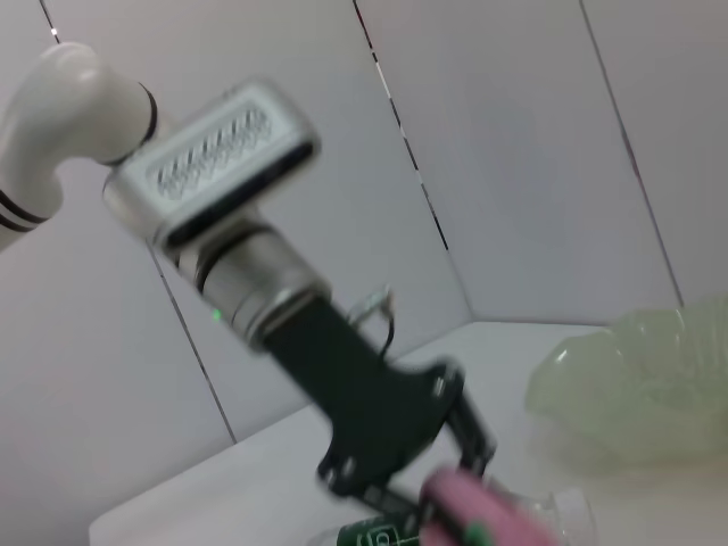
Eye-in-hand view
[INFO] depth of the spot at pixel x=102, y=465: 88.5 centimeters
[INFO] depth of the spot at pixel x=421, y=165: 103.3 centimeters
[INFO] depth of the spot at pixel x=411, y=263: 104.5 centimeters
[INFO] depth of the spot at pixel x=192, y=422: 92.5 centimeters
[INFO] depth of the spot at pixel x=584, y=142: 73.7 centimeters
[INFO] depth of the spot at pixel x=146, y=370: 90.4 centimeters
